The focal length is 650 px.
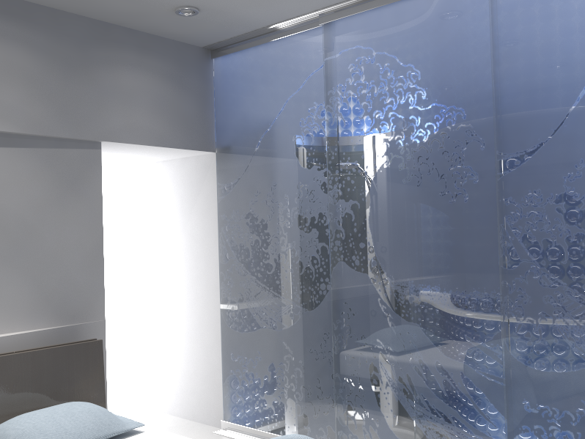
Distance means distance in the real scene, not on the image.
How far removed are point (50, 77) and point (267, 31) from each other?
1.45 metres

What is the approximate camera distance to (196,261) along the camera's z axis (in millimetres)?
4851

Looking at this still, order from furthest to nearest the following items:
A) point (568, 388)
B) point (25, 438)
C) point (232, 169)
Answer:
1. point (232, 169)
2. point (568, 388)
3. point (25, 438)

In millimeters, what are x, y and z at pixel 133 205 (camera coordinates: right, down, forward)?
(-1331, -116, 5375)

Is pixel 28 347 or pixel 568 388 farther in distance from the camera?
pixel 28 347

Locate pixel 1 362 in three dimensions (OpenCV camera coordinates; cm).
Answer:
(-148, 72, 324)

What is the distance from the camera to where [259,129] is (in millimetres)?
4390

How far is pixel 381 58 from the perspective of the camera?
372 centimetres

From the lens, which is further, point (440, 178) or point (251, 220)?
point (251, 220)

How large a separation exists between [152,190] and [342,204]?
1929 mm

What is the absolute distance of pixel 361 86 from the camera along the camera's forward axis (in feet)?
12.5

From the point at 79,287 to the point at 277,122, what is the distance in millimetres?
1632

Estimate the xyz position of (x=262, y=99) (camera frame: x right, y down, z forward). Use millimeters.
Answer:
(-205, -810, 4370)

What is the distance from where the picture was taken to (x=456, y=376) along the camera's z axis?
11.3 feet

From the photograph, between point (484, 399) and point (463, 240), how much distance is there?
810mm

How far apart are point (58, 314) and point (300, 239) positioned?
1.54m

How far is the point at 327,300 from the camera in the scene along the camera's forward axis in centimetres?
402

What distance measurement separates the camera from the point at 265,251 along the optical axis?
436cm

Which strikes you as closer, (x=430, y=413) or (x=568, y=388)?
(x=568, y=388)

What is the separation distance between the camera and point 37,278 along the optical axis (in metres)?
3.63

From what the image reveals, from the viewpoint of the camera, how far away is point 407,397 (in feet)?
11.9

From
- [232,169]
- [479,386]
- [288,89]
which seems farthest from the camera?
[232,169]

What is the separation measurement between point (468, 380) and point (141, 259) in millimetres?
2911
